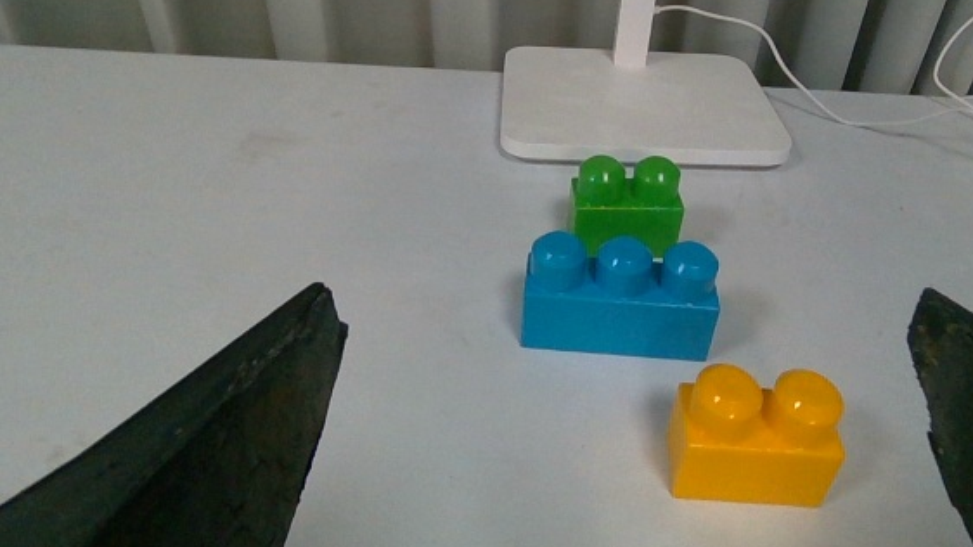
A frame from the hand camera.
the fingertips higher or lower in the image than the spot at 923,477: higher
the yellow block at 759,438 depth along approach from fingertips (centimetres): 10.3
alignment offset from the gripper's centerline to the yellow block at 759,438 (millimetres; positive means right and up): 70, -155
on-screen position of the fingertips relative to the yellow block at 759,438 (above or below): above
